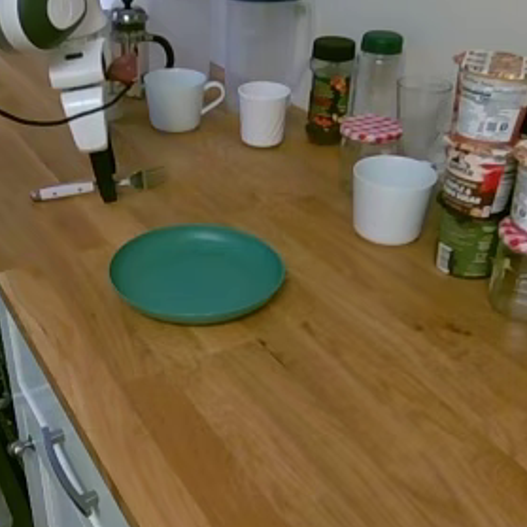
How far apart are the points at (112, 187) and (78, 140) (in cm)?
10.9
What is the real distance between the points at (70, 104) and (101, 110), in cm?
3.6
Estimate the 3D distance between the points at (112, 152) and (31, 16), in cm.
29.8
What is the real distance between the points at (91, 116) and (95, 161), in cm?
8.6
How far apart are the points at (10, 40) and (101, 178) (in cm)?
22.6
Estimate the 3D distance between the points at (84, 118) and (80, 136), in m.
0.024
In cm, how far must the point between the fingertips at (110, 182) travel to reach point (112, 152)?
4.9
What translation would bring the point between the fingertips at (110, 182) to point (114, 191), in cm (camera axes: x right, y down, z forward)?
1.0, 1.9, -4.6
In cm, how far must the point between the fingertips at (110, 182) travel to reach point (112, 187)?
5.4
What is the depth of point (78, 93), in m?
0.867
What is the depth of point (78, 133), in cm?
88.2
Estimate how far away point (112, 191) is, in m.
0.986
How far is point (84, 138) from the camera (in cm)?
88.6
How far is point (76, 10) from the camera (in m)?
0.818
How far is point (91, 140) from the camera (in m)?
0.888
